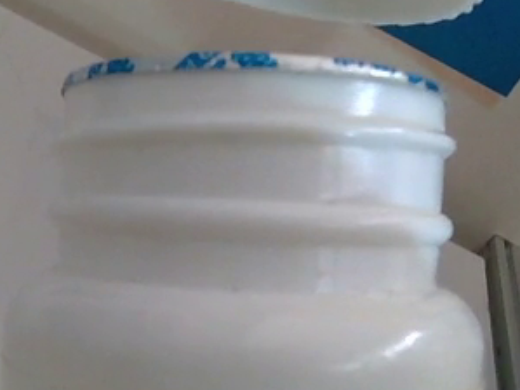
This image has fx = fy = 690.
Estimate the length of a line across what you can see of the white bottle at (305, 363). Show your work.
True size ≈ 4.2 cm
Edges: (5, 358), (480, 367)
Size in the image = √((480 − 5)² + (367 − 358)²) = 475 px
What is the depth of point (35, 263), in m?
0.417
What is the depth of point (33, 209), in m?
0.452
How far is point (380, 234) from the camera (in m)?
0.055
